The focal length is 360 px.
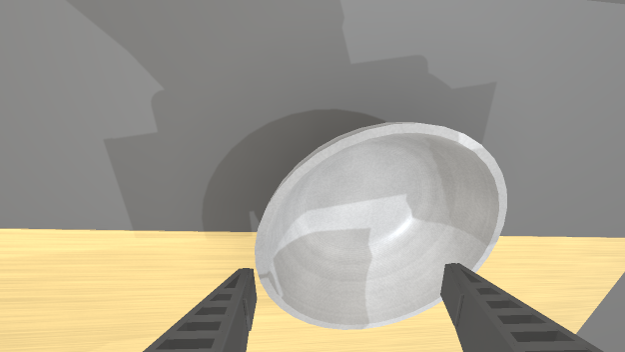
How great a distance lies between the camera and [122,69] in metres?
0.110

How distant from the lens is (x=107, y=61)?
4.27 inches

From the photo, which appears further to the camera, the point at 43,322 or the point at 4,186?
the point at 43,322

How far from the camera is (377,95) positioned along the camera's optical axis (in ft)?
0.426

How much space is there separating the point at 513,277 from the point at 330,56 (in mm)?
162

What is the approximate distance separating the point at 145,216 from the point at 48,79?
0.055 meters

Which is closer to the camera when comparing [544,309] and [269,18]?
[269,18]

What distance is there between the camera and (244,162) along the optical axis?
0.134 m

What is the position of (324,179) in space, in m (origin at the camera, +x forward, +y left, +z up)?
(0.139, -0.005, -0.001)

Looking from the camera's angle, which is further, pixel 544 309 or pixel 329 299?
pixel 544 309

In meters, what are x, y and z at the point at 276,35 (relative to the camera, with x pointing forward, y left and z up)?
(0.113, 0.011, 0.044)

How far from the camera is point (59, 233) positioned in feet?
0.441

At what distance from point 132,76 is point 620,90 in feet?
0.608

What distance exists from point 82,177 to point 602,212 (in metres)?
0.236

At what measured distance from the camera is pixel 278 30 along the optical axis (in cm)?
11.3

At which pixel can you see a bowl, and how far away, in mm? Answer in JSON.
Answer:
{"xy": [378, 224], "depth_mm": 155}

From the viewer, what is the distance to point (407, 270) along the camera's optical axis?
0.157 metres

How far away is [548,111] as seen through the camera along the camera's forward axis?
0.482 ft
